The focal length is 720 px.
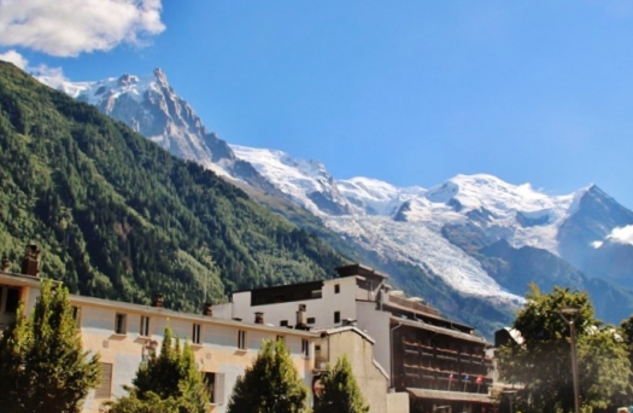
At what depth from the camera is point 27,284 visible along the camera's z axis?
1717 inches

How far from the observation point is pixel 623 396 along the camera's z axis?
200ft

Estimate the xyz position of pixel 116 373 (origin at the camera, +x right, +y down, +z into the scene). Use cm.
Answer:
(-1219, 1022, 4485)

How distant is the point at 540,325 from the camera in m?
46.6

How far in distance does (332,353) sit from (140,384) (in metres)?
22.0

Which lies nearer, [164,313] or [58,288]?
[58,288]

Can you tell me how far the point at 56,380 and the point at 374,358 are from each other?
137 ft

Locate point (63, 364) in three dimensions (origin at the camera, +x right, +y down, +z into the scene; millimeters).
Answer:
(-12139, 7578, 35447)

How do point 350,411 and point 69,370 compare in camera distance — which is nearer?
point 69,370

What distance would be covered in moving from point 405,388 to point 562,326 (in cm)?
2791

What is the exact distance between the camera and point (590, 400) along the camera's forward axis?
44816mm

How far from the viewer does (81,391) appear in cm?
3607

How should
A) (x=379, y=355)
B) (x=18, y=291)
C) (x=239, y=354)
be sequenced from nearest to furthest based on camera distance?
(x=18, y=291) → (x=239, y=354) → (x=379, y=355)

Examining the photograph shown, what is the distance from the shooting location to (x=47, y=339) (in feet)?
117

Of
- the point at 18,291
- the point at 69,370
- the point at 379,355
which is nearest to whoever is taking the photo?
the point at 69,370

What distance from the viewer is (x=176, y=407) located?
34143 millimetres

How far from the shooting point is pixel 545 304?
46.9m

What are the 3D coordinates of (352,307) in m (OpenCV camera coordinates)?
(3.77, 10.45, 74.82)

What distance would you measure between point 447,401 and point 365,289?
14.7 metres

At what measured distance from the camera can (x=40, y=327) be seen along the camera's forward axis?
118 feet

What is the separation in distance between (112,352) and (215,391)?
875cm

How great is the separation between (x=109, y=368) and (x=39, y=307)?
369 inches

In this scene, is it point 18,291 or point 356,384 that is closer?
point 18,291
